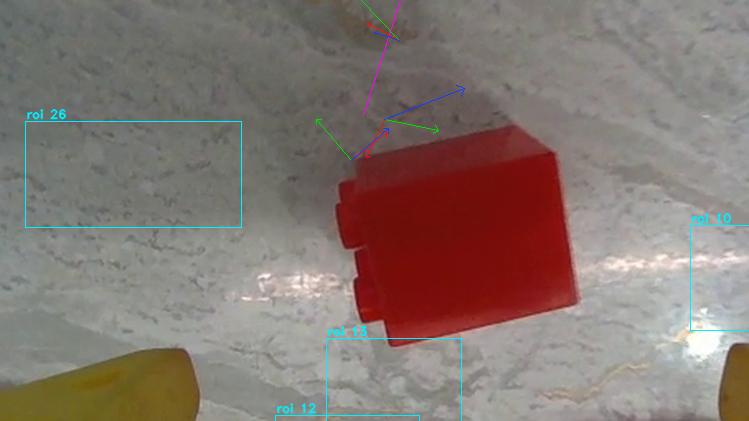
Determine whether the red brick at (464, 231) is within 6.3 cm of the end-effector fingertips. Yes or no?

yes

